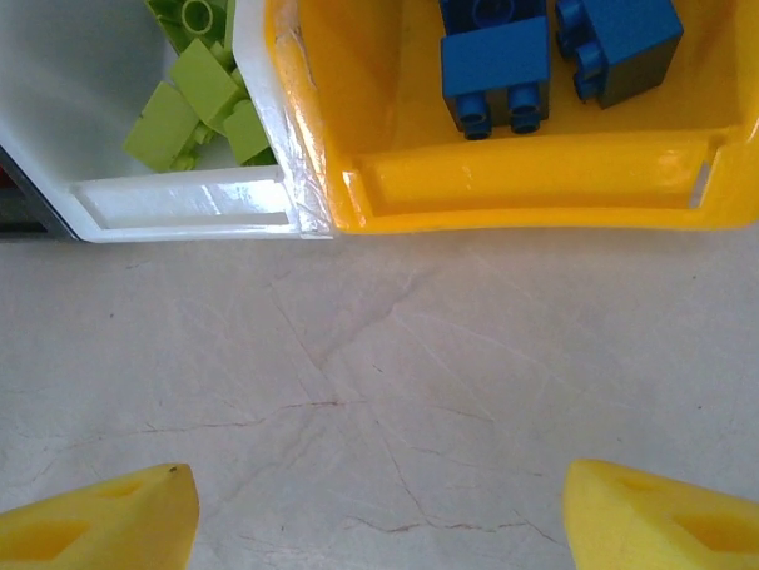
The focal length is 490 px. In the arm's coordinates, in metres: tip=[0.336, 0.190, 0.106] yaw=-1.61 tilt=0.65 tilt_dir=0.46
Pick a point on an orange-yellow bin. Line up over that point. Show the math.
Orange-yellow bin: at (357, 62)
Going straight down, the gripper lands at: (464, 421)
Gap right in the image ≈ -0.021 m
Gap up in the image ≈ 0.116 m
Image right, in the arm's axes = (cos(yaw), sin(yaw)) = (cos(-1.61), sin(-1.61)) = (-0.039, -0.999)
Image up, in the arm's axes = (-sin(yaw), cos(yaw)) = (0.999, -0.039)
Move = gap right × image right + gap up × image up = -0.021 × (-0.039, -0.999) + 0.116 × (0.999, -0.039) = (0.117, 0.016) m
New position = tip + move = (0.336, 0.190) + (0.117, 0.016) = (0.453, 0.206) m
Distance to move = √(0.117² + 0.016²) = 0.118 m
Already lined up (within 0.02 m)? 0.118 ≥ 0.02, so no
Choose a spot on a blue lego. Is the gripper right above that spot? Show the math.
Blue lego: at (621, 43)
Going straight down, the gripper lands at: (464, 421)
Gap right in the image ≈ 0.054 m
Gap up in the image ≈ 0.110 m
Image right, in the arm's axes = (cos(yaw), sin(yaw)) = (cos(-1.61), sin(-1.61)) = (-0.039, -0.999)
Image up, in the arm's axes = (-sin(yaw), cos(yaw)) = (0.999, -0.039)
Move = gap right × image right + gap up × image up = 0.054 × (-0.039, -0.999) + 0.110 × (0.999, -0.039) = (0.108, -0.058) m
New position = tip + move = (0.336, 0.190) + (0.108, -0.058) = (0.444, 0.132) m
Distance to move = √(0.108² + (-0.058)²) = 0.123 m
Lined up (within 0.02 m)? 0.123 ≥ 0.02, so no
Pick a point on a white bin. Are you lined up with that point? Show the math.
White bin: at (68, 69)
Going straight down, the gripper lands at: (464, 421)
Gap right in the image ≈ -0.141 m
Gap up in the image ≈ 0.138 m
Image right, in the arm's axes = (cos(yaw), sin(yaw)) = (cos(-1.61), sin(-1.61)) = (-0.039, -0.999)
Image up, in the arm's axes = (-sin(yaw), cos(yaw)) = (0.999, -0.039)
Move = gap right × image right + gap up × image up = -0.141 × (-0.039, -0.999) + 0.138 × (0.999, -0.039) = (0.143, 0.135) m
New position = tip + move = (0.336, 0.190) + (0.143, 0.135) = (0.479, 0.325) m
Distance to move = √(0.143² + 0.135²) = 0.197 m
Lined up (within 0.02 m)? 0.197 ≥ 0.02, so no
